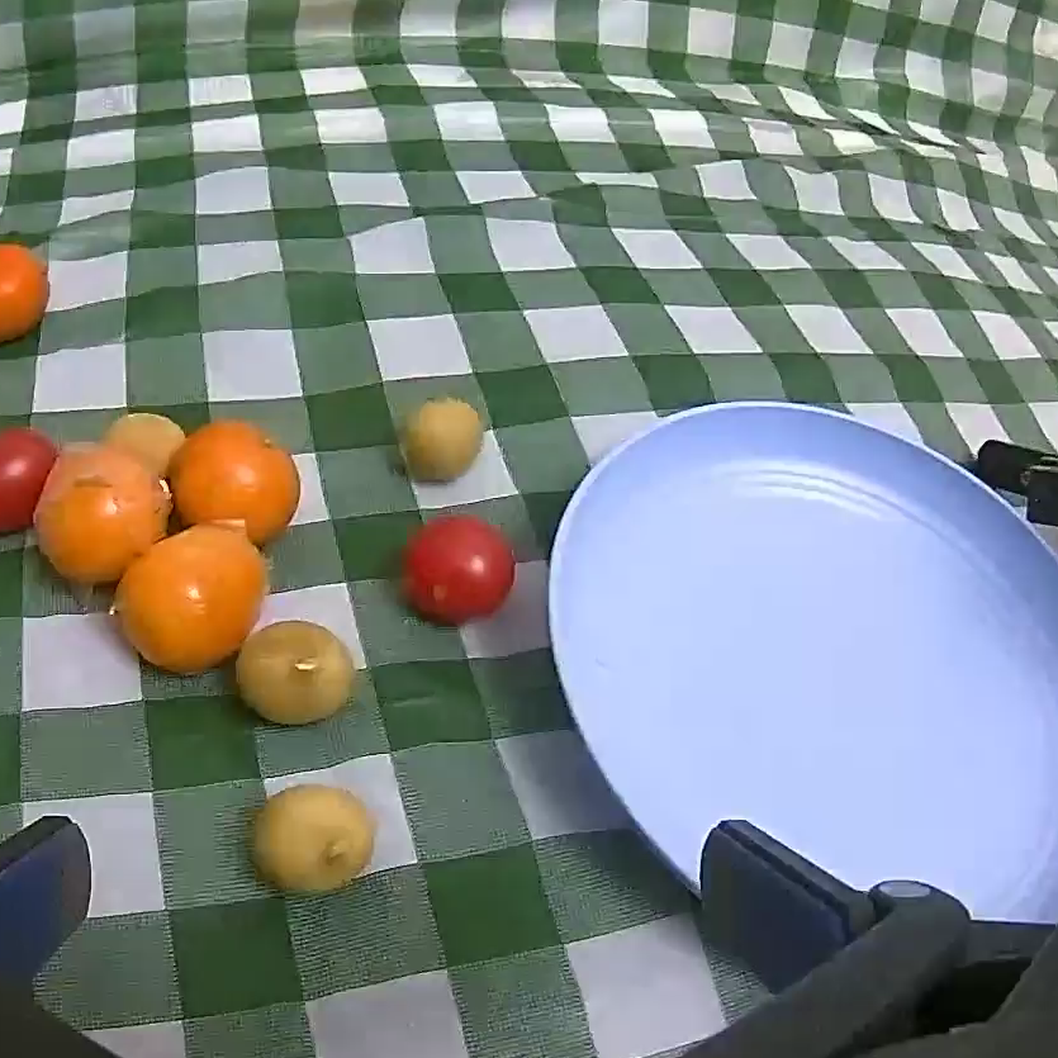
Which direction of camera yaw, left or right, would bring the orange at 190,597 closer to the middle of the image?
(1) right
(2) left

(2)

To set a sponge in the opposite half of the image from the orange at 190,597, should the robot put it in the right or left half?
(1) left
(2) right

(2)

